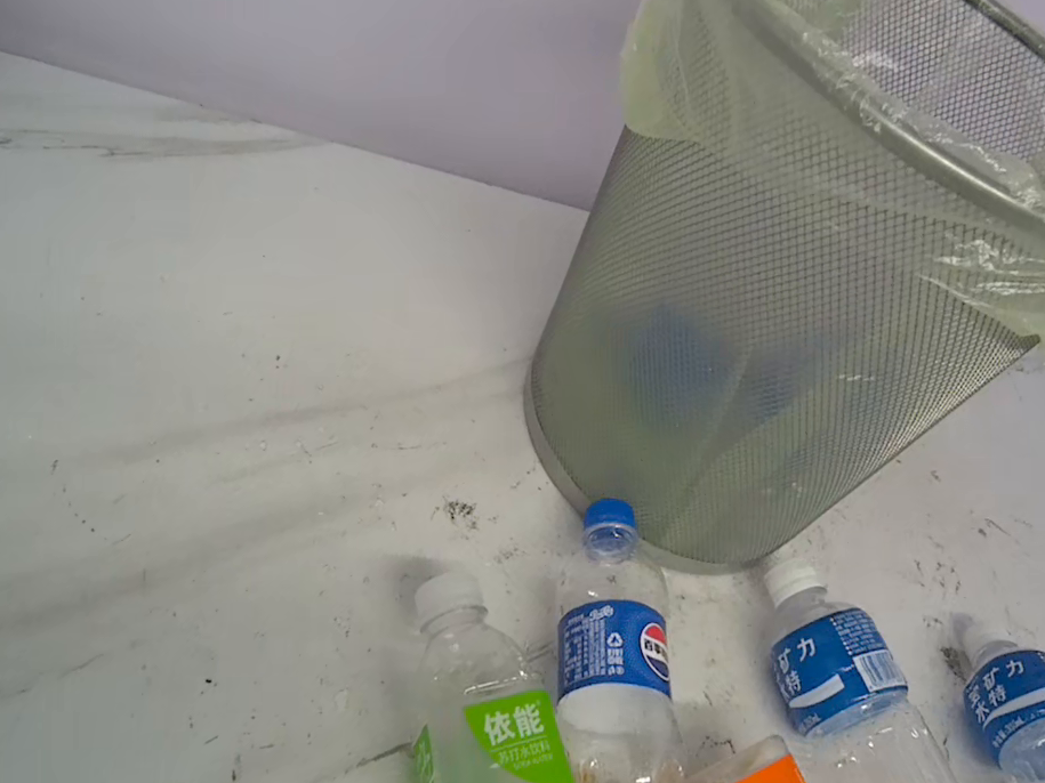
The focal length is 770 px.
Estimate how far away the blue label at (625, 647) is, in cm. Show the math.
Actual span: about 5.2 cm
Opposite edges: (559, 649), (666, 646)
Span in the image = sqrt((666 - 559)^2 + (649 - 646)^2) = 107 px
Distance = focal length * actual span / span in the image = 770 * 5.2 / 107 = 37.4 cm
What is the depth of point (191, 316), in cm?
46.0
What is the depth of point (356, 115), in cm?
61.9
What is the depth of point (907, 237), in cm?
28.6
